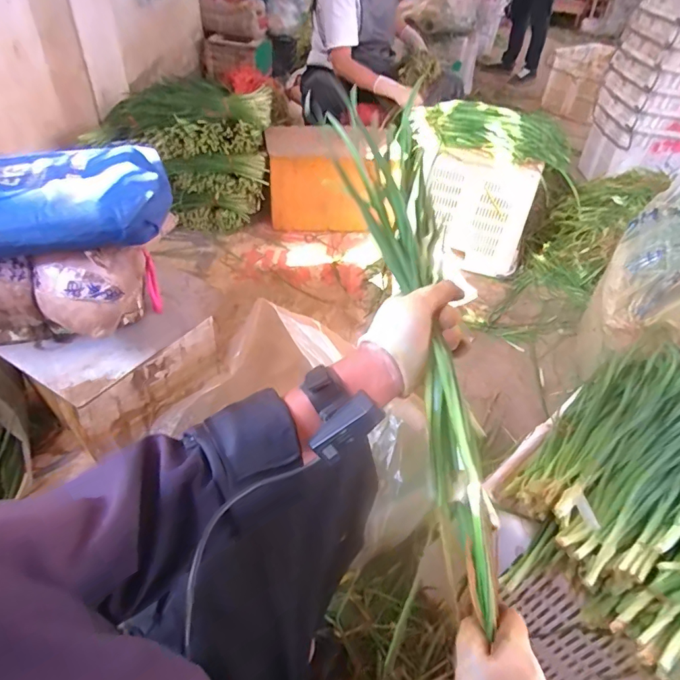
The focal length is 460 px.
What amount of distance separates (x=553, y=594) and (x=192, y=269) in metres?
1.433

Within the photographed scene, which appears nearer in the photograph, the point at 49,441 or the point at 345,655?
the point at 345,655

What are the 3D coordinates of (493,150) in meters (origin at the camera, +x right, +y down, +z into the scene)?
(0.576, -0.712, 1.725)

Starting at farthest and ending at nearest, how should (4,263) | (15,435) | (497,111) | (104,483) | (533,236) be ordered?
(533,236) → (497,111) → (15,435) → (4,263) → (104,483)

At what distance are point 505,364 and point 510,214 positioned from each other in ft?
2.003

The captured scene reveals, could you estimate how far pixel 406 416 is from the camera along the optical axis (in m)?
0.979

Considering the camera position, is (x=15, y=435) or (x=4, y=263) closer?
(x=4, y=263)

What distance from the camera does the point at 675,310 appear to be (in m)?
0.967

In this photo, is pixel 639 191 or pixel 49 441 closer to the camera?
pixel 49 441

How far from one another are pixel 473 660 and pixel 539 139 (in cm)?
182.3

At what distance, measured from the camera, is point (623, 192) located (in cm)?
192.8

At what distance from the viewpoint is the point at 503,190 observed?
1689 millimetres

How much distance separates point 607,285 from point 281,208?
117.0 cm

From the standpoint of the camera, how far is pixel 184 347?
39.94 inches

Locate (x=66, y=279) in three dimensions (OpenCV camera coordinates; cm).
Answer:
(-47.1, -10.4, 79.2)

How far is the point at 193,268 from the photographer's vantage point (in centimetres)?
165.0

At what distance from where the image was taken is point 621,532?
538mm

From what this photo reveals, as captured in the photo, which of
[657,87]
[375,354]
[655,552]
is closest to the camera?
[375,354]

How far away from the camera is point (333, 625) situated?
789 mm

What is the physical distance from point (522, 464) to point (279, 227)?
4.598ft

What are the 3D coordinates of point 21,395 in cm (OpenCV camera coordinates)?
(-73.0, 12.8, 105.3)

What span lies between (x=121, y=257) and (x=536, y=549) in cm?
80.4

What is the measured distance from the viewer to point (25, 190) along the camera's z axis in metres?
0.781
